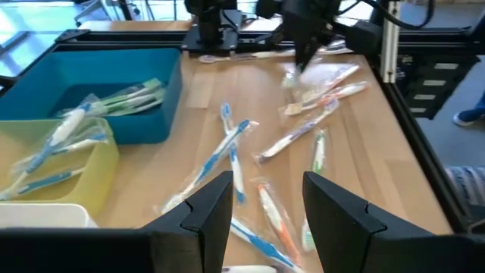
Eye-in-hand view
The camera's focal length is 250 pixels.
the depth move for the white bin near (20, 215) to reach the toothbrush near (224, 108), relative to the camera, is farther
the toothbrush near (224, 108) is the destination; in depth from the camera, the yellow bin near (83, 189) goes farther
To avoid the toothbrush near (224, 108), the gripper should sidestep right.
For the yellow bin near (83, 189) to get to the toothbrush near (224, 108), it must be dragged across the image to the right.
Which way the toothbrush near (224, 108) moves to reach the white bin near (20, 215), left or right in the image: left.
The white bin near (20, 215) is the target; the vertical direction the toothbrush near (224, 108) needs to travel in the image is down.
